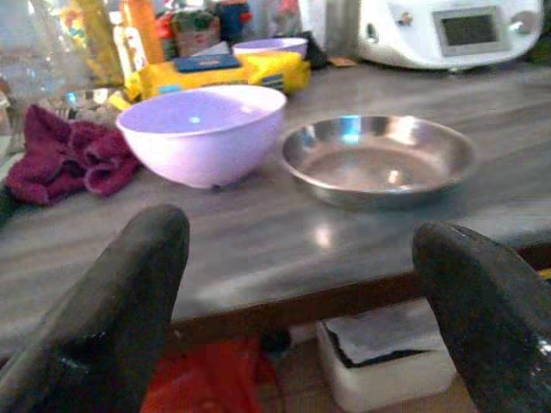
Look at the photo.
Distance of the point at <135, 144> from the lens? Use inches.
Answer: 11.0 inches
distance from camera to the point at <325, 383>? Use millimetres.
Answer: 904 millimetres
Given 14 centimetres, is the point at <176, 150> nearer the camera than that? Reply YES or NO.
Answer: NO
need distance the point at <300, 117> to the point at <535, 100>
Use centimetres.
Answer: 31.4 centimetres
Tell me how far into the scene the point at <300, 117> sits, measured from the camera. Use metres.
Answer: 0.464 metres
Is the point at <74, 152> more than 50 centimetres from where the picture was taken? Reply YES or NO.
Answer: NO
